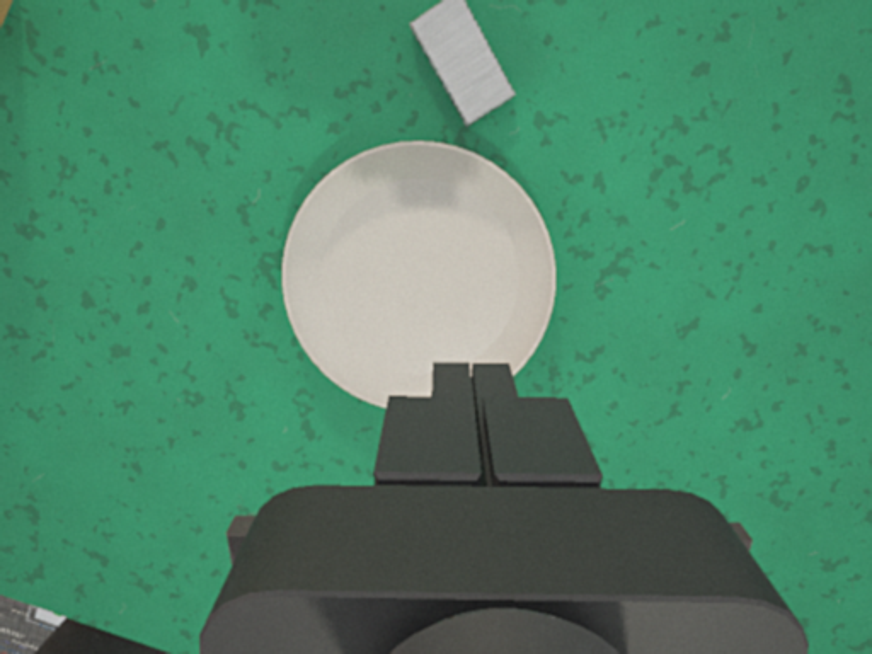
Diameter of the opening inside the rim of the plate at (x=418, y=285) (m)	0.13
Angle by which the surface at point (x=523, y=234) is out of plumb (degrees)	52
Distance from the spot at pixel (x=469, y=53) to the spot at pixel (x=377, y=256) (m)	0.10
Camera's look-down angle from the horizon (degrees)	76
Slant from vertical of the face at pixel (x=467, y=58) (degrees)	90
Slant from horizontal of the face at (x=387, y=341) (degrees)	0
